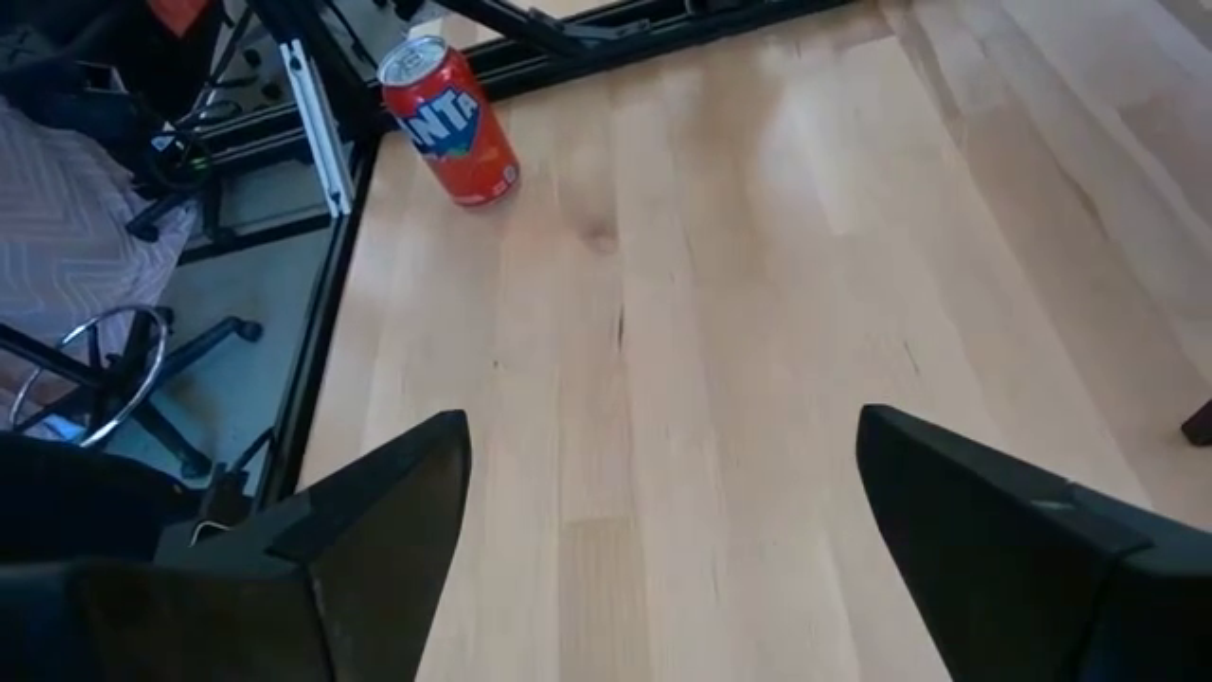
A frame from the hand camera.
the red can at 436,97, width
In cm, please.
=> 6.1 cm
